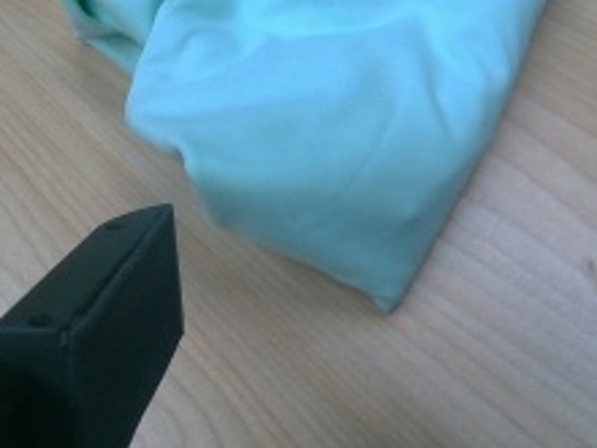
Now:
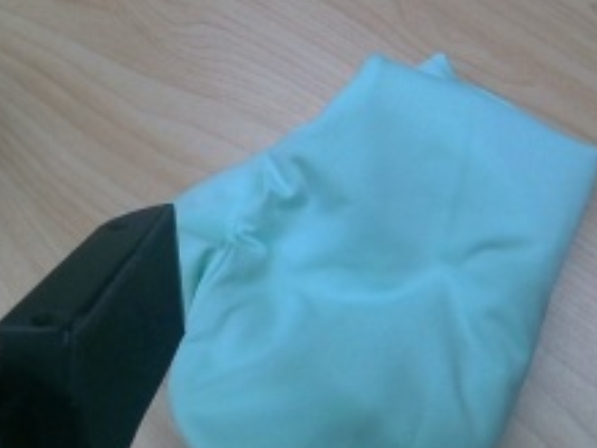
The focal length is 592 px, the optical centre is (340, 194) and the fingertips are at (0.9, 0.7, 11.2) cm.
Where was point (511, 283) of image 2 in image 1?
[492, 8]
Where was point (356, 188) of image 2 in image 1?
out of view
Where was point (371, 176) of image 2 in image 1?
out of view
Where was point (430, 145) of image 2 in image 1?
out of view
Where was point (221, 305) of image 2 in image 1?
[180, 28]
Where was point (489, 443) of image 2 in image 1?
[469, 148]
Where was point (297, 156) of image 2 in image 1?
out of view
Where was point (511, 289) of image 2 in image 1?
[492, 14]
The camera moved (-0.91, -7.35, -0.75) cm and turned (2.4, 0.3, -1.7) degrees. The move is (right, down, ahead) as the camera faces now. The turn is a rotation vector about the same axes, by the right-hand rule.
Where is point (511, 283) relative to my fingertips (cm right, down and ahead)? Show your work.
Same point in image 1: (492, 8)
Lens distortion: small
Corrected for the turn = (492, 8) rotated by (-2.4, -0.3, 1.7) degrees = (492, 40)
Shift in y = 40 − 283 = -243 px
Pixels from centre = 40 − 194 = -154 px
Depth = (focal length × move down − pixels from centre × move ahead) ÷ shift = (592 × (-7.35) − (-154) × (-0.75)) ÷ (-243) = (-4351.2 − 115.5) ÷ (-243) = -4466.7 ÷ (-243) = 18.4 cm
Right of the camera = (x − centre x) × depth ÷ focal length = (511 − 340) × 18.4 ÷ 592 = 5.3 cm
Down from the camera = (y − centre y) × depth ÷ focal length = (283 − 194) × 18.4 ÷ 592 = 2.8 cm
Offset = (right, down, depth) − fingertips = (5.3, 2.8, 18.4) − (0.9, 0.7, 11.2) = (4.4, 2.1, 7.2) cm
Is that point where the fingertips would close? no
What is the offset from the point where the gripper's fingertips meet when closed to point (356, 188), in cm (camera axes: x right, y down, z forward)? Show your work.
Same point in image 1: out of view, so can't triangulate
Depth ≈ 19.8 cm
Right of the camera = (x − centre x) × depth ÷ focal length = (356 − 340) × 19.8 ÷ 592 = 0.5 cm
Down from the camera = (y − centre y) × depth ÷ focal length = (188 − 194) × 19.8 ÷ 592 = -0.2 cm
Offset = (right, down, depth) − fingertips = (0.5, -0.2, 19.8) − (0.9, 0.7, 11.2) = (-0.4, -0.9, 8.6) cm
Is that point where the fingertips would close? no
